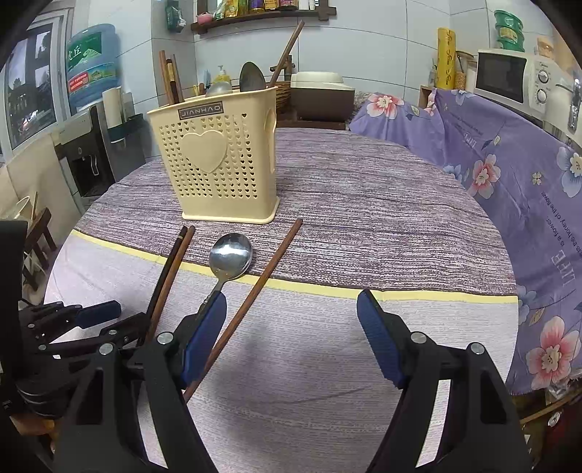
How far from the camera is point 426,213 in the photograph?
27.5 centimetres

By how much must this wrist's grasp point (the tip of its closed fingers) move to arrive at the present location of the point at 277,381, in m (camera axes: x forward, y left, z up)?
(0.006, 0.011, -0.068)

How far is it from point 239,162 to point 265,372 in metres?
0.197

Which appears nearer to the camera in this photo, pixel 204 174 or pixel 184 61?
pixel 204 174

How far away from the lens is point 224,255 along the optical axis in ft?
0.685

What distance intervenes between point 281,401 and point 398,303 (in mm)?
129

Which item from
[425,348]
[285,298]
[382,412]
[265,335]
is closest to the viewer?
[425,348]

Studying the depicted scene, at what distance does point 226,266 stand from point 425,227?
0.794 feet

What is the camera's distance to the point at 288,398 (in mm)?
125

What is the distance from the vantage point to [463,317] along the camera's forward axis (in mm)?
154

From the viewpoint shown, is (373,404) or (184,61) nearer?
(373,404)

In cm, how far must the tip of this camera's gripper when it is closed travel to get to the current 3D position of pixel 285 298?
6.6

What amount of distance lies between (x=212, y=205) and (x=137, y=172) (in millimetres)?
351

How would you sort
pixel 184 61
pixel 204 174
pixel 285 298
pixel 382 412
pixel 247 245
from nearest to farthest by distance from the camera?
pixel 382 412
pixel 285 298
pixel 247 245
pixel 204 174
pixel 184 61

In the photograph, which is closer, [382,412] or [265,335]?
[382,412]

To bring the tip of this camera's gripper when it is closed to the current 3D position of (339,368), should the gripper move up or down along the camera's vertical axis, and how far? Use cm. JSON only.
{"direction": "down", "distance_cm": 6.1}

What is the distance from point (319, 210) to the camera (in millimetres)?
292

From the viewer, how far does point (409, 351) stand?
6.8 cm

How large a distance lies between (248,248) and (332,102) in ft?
2.213

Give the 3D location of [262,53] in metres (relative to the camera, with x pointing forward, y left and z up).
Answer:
(0.901, 0.157, 0.974)

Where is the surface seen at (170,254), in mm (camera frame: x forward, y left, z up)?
(230, 139, -22)

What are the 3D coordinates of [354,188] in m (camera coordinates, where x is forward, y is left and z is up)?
(0.332, -0.097, 0.071)

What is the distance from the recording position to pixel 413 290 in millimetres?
185

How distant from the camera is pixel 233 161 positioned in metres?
0.223

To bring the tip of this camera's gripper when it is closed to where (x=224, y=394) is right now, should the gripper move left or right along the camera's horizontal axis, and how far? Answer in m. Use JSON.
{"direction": "left", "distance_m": 0.049}

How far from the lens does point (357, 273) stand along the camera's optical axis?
0.209m

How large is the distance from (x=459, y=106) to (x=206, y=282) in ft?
3.447
